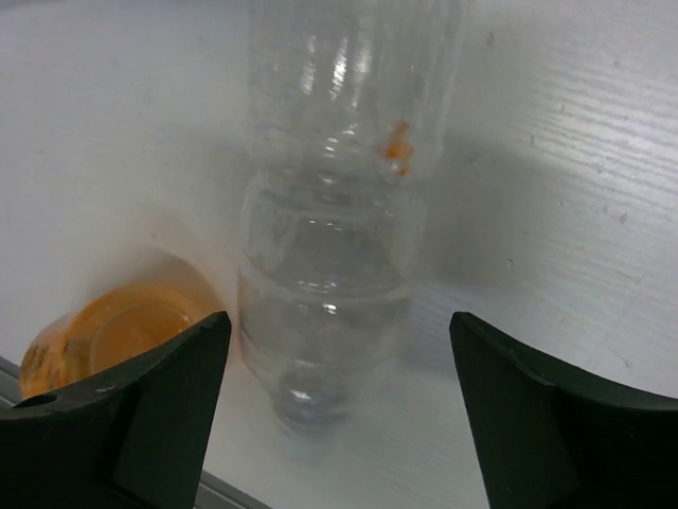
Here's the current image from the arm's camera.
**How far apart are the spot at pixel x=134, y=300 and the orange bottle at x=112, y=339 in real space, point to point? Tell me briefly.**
Estimated: 0.02 meters.

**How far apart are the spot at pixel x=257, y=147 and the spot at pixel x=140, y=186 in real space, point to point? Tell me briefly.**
Estimated: 0.07 meters.

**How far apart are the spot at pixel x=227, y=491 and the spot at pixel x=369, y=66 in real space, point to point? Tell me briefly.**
Estimated: 0.25 meters.

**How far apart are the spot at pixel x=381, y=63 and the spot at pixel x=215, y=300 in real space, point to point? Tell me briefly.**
Estimated: 0.14 meters.

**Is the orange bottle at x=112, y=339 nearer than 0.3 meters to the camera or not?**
yes

